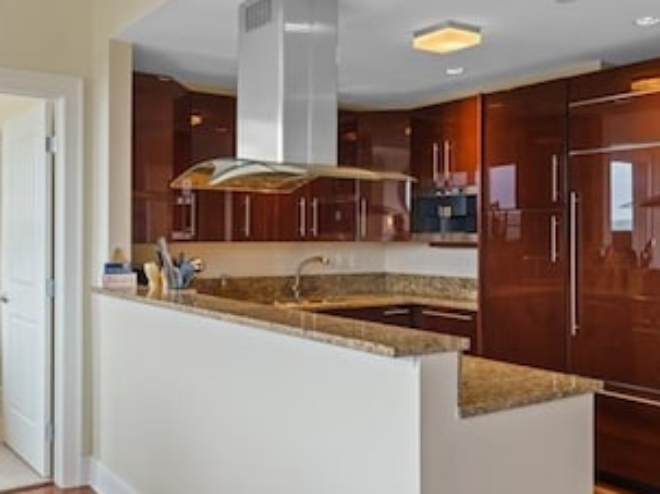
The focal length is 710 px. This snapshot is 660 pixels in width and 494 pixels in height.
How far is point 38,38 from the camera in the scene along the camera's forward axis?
353 centimetres

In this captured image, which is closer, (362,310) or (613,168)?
(613,168)

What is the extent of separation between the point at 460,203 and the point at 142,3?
2729 millimetres

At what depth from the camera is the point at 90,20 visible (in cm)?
372

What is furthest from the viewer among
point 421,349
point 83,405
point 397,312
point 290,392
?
point 397,312

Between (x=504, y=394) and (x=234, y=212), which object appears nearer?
(x=504, y=394)

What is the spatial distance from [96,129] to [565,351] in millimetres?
2935

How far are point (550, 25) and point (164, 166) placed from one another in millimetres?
2219

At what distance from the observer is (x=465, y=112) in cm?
513

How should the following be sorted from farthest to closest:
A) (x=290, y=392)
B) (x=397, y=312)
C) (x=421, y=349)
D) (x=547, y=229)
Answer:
(x=397, y=312) → (x=547, y=229) → (x=290, y=392) → (x=421, y=349)

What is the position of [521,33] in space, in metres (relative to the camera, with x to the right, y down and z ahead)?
(0.97, -1.10, 3.81)

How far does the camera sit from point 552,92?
435 cm

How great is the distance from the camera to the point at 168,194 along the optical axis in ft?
13.9

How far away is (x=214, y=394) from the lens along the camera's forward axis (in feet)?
9.02

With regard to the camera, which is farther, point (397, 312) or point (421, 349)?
point (397, 312)

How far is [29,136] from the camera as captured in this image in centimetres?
395

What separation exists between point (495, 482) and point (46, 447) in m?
2.62

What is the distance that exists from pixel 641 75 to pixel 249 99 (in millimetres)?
2172

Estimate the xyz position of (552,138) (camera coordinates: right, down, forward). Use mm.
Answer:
(1278, -642, 4368)

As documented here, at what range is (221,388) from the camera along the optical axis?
2.71m

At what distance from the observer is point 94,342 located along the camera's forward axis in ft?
12.3

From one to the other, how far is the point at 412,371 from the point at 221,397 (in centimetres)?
106

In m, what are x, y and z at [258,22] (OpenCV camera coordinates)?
(-0.31, -0.95, 2.96)
